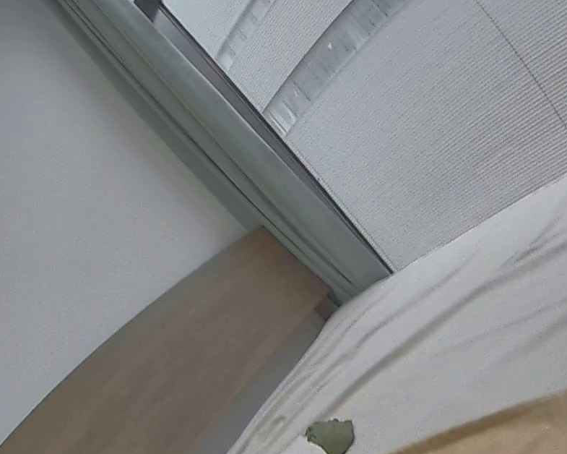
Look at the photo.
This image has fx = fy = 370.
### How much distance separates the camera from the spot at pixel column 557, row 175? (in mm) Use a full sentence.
From the viewpoint of this photo, the spot at pixel column 557, row 175 is 933 mm away.

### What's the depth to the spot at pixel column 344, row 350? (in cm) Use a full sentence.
The spot at pixel column 344, row 350 appears at a camera distance of 93.3 cm.

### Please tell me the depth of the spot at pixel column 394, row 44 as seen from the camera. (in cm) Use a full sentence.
In camera coordinates, the spot at pixel column 394, row 44 has a depth of 115.8 cm.

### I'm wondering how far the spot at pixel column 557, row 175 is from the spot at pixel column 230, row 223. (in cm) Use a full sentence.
Measured in 3D, the distance from the spot at pixel column 230, row 223 to the spot at pixel column 557, row 175 is 121.9 cm.

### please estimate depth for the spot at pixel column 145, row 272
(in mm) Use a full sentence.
Seen from the camera, the spot at pixel column 145, row 272 lies at a depth of 1340 mm.

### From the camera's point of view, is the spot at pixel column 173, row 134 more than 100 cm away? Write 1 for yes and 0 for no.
1

